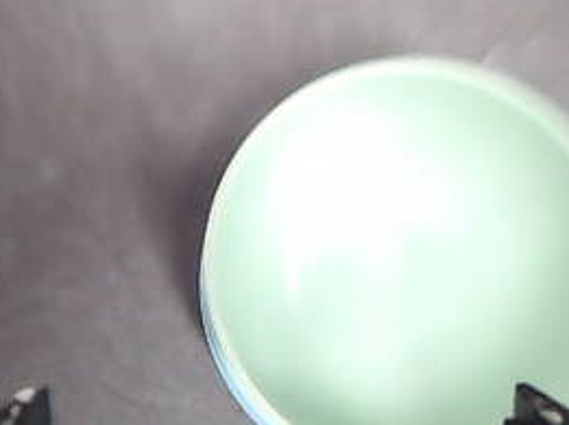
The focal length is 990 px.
Guess how far the top green bowl at 421,269 is from the lens. No need to be exact. Tell me briefly.
Maybe 16 in.
Guess how far the surface at 365,362 is from the lens. No need to be exact. Tell me briefly.
Maybe 15 in.
Guess how far the surface at 190,103 is from the lens. No need to be exact. Tell me briefly.
Maybe 16 in.
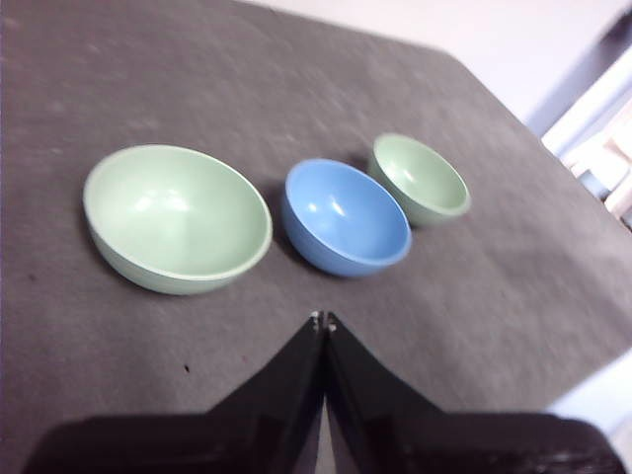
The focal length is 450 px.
Guess how far the surface at 84,223 is from the lens. No need to be exact. Tell me briefly.
Maybe 14 in.
Guess how far the pale green bowl at 177,216 is from the lens. No need to be exact. Tell me briefly.
Maybe 16 in.
Guess how far the surface at 99,86 is from the lens. No need to be exact. Tell me briefly.
Maybe 19 in.
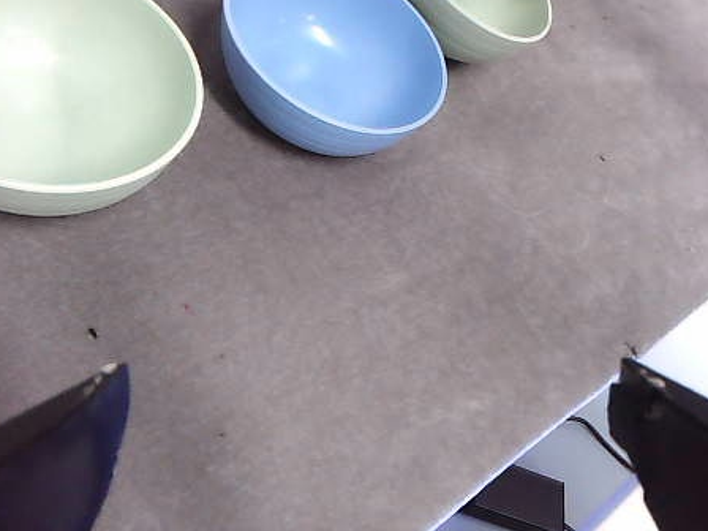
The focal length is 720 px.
Guess how far the surface at 495,48 is from the lens. No need to be exact. Tell me briefly.
Maybe 20 in.
Guess how far the black box at 520,501 is from the lens. No need to be exact. Tell me briefly.
Maybe 50 in.
Guess how far the surface at 308,307 is from the lens. No need to be exact. Tell me briefly.
Maybe 15 in.
